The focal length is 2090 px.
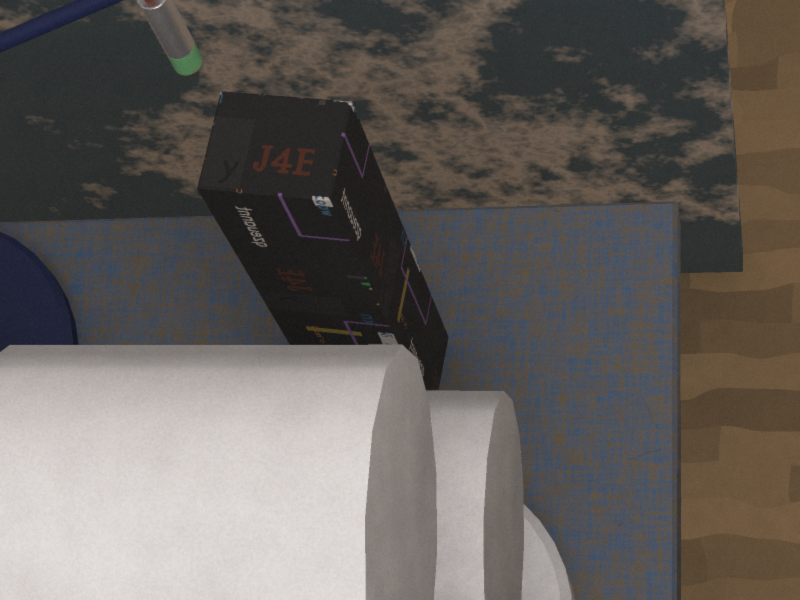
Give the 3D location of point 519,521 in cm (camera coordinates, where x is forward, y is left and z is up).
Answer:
(72.6, -4.1, -7.7)

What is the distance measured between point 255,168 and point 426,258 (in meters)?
0.22

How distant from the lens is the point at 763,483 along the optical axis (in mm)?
1570

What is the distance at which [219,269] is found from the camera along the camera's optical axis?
0.91 m

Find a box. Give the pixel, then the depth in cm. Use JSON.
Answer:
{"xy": [318, 226], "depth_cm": 70.2}

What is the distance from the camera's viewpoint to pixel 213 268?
0.91 meters

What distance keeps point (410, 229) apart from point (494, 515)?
0.840 ft

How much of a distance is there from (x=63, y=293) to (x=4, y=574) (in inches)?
16.90

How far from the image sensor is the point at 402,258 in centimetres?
78.5

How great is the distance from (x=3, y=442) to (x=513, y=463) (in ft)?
0.83

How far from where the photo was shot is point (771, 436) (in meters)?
1.58

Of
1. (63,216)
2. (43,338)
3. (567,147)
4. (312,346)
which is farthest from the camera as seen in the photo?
(63,216)

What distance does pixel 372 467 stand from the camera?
482 millimetres

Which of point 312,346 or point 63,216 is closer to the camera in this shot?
point 312,346

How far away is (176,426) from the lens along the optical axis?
0.49m

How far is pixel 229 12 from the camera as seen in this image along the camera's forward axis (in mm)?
1321

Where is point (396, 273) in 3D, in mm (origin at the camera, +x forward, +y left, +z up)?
(778, 1, 10)

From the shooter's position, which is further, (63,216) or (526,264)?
(63,216)
